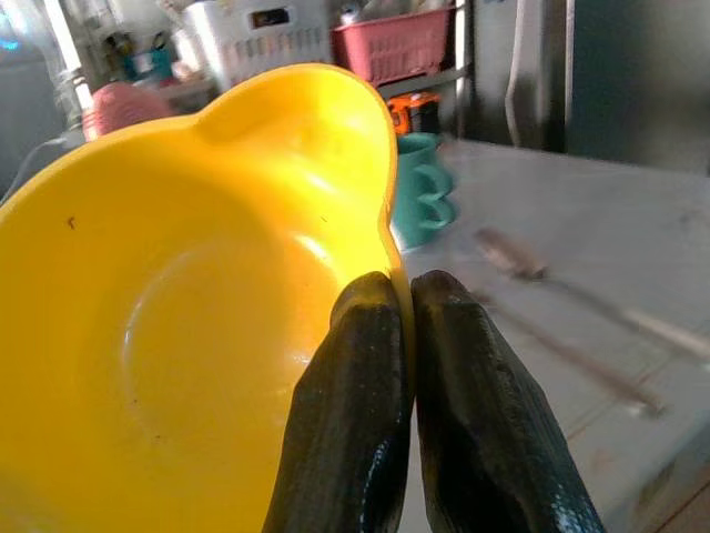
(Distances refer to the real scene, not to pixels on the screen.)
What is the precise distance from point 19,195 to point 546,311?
30.2 centimetres

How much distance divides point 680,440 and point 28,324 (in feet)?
0.881

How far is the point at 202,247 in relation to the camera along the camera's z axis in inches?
5.50

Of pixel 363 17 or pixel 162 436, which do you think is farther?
pixel 363 17

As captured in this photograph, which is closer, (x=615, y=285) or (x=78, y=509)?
(x=78, y=509)

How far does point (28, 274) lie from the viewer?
113 mm

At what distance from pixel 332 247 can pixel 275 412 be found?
0.050 metres

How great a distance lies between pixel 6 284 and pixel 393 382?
0.340ft

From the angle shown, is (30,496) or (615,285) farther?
(615,285)

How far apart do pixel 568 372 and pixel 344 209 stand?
0.199 meters

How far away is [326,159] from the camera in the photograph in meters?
0.125

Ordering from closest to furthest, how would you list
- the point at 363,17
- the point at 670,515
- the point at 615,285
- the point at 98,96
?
1. the point at 670,515
2. the point at 615,285
3. the point at 98,96
4. the point at 363,17

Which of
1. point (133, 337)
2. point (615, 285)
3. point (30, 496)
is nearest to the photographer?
point (30, 496)

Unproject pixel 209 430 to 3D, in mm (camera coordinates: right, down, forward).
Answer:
(-43, 49, 128)

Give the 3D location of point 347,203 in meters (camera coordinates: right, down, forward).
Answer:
(-0.003, -0.016, 0.126)

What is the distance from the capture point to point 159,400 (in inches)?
5.12

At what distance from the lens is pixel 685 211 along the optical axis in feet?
1.384

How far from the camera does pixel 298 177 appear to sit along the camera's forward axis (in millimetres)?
131

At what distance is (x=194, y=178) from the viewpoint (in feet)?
0.419

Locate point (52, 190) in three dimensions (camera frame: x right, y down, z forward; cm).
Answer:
(-7.5, -1.7, 10.9)

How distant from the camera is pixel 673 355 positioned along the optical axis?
0.259 m

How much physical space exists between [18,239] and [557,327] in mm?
291

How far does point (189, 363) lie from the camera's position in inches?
5.24
